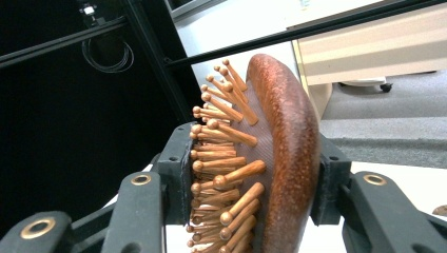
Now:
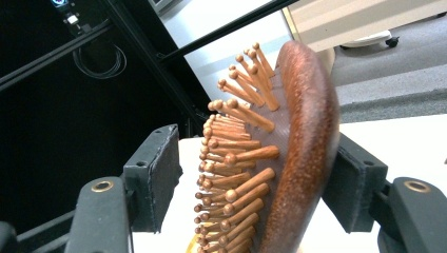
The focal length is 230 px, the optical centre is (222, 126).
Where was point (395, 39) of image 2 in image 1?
[389, 85]
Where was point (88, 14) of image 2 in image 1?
[104, 7]
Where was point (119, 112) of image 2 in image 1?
[117, 108]
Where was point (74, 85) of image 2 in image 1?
[77, 74]
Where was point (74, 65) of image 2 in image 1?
[81, 54]
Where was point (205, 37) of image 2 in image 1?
[215, 51]
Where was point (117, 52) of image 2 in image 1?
[126, 49]
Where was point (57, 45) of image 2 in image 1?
[68, 32]
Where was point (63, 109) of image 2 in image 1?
[62, 95]
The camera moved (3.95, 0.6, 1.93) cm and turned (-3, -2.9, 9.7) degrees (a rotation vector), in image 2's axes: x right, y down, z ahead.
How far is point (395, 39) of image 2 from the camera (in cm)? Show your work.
In image 1: (389, 85)
Lens distortion: small
Corrected for the turn = (389, 85) rotated by (3, 2.9, -9.7) degrees = (399, 40)
Parallax in x = 399 - 395 = 4 px, too small to triangulate
Depth by eye ≈ 141.6 cm
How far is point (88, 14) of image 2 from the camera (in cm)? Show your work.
In image 1: (104, 7)
Lens distortion: small
Corrected for the turn = (104, 7) rotated by (3, 2.9, -9.7) degrees = (96, 16)
Parallax in x = 96 - 88 = 8 px, too small to triangulate
Depth by eye ≈ 119.3 cm
